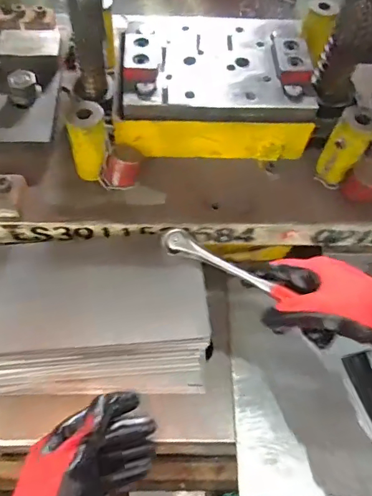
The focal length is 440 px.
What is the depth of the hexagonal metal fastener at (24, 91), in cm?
58.0
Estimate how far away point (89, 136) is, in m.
0.487
